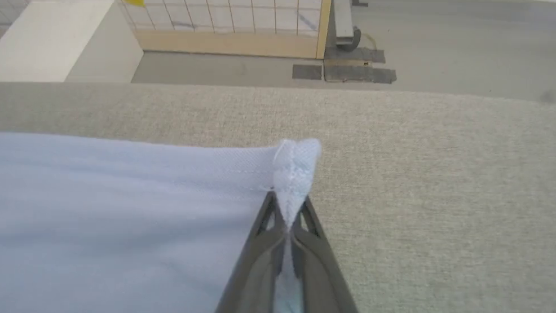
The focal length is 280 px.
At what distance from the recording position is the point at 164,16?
658 mm

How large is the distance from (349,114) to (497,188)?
9.8 cm

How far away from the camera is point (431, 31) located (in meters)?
0.791

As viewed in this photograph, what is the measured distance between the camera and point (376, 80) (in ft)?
2.325

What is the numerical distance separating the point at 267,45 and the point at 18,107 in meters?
0.580

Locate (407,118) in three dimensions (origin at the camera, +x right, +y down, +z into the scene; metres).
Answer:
(0.090, -0.026, 0.193)

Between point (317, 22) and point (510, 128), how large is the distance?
0.532 meters

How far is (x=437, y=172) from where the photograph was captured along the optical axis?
166mm

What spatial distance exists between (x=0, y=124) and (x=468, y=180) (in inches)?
12.23

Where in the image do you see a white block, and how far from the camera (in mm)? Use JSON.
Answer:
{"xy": [46, 40], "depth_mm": 571}

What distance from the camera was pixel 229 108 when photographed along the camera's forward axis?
19.8cm

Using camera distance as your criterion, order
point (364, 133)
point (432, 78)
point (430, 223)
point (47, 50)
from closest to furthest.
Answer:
1. point (430, 223)
2. point (364, 133)
3. point (47, 50)
4. point (432, 78)

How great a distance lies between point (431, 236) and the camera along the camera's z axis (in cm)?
14.4

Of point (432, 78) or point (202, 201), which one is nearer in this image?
point (202, 201)

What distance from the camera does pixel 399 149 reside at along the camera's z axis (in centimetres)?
17.6

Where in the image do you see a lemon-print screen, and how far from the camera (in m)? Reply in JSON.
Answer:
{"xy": [232, 0], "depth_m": 0.609}

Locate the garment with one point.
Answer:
(296, 161)

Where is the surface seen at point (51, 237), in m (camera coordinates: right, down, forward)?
(-0.124, 0.044, 0.147)

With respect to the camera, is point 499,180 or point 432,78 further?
point 432,78

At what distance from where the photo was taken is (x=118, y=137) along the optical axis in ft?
0.591
